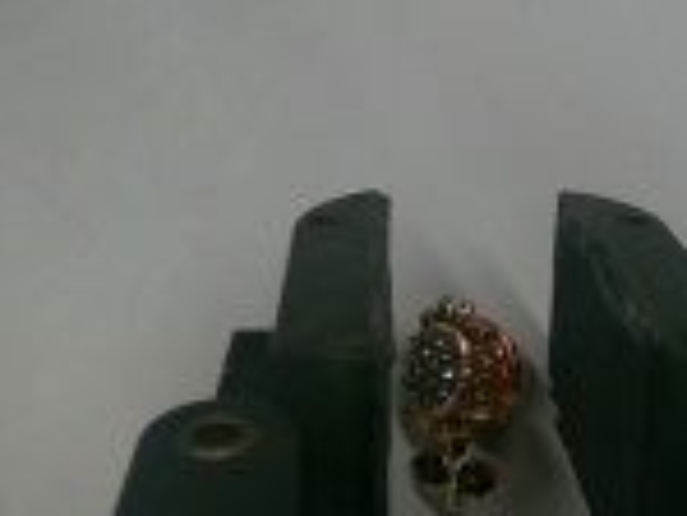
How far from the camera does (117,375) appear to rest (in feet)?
0.378

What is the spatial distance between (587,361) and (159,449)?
3.8 cm

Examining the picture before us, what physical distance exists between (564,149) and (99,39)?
0.066 meters

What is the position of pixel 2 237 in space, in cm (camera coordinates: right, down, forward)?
(-4.2, -0.3, 12.6)

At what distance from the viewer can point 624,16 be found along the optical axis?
0.443 ft

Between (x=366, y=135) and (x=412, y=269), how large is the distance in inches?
0.80

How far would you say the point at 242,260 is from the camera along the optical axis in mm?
121

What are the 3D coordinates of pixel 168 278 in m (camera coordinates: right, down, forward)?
(-0.021, 0.002, 0.121)

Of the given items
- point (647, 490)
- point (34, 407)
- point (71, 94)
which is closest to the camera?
point (647, 490)

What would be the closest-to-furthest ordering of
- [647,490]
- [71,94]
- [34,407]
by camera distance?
[647,490] < [34,407] < [71,94]

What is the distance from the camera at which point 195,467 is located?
0.062 meters

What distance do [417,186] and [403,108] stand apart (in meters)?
0.012

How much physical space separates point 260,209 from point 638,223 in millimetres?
52

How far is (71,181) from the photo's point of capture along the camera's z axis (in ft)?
0.422

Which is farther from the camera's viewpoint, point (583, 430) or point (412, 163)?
point (412, 163)

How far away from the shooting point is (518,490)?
105mm

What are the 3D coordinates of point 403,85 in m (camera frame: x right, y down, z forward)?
(0.008, -0.023, 0.132)

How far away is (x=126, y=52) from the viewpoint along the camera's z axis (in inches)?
5.44

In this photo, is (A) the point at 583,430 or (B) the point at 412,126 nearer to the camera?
(A) the point at 583,430

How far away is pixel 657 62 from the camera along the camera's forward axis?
0.131 m

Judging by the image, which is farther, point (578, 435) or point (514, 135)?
point (514, 135)

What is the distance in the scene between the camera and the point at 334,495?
6.9 cm
